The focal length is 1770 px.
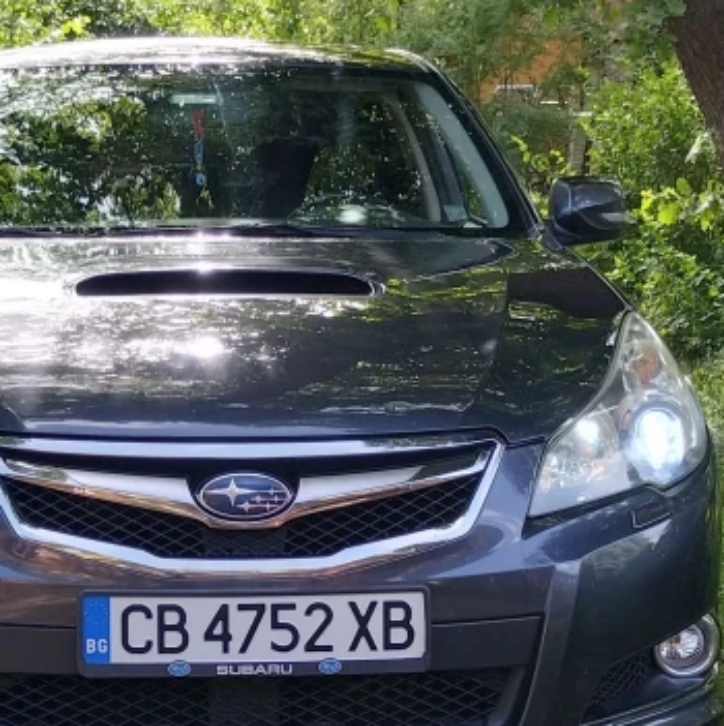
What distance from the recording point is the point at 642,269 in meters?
9.47

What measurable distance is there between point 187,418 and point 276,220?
135 cm

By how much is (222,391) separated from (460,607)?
56 centimetres

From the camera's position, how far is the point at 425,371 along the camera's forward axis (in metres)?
3.30

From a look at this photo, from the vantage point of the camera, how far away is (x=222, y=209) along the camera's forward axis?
4.42 meters

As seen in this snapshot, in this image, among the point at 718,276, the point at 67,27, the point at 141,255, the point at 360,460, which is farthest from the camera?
the point at 67,27

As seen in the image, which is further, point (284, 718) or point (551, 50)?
point (551, 50)

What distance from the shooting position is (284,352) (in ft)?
11.0

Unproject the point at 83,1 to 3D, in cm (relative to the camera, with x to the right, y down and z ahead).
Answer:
(-206, -268, 1285)

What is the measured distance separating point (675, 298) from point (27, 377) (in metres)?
6.32

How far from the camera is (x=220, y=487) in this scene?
9.96 ft

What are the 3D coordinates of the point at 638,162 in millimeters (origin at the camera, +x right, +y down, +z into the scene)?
(1578, -1152, 10221)

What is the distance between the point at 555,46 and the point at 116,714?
18.3 metres

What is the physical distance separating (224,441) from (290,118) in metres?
1.82

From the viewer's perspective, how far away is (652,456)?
3.35 meters

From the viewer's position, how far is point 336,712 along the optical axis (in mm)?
3165

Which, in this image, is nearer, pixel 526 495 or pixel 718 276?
pixel 526 495

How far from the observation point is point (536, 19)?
20.4 m

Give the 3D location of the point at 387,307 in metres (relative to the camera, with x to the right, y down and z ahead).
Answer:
(0.05, -0.11, 3.64)

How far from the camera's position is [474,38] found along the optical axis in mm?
20067

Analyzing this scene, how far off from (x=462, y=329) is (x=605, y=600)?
24.0 inches

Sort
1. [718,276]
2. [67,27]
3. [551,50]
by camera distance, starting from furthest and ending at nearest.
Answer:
[551,50]
[67,27]
[718,276]
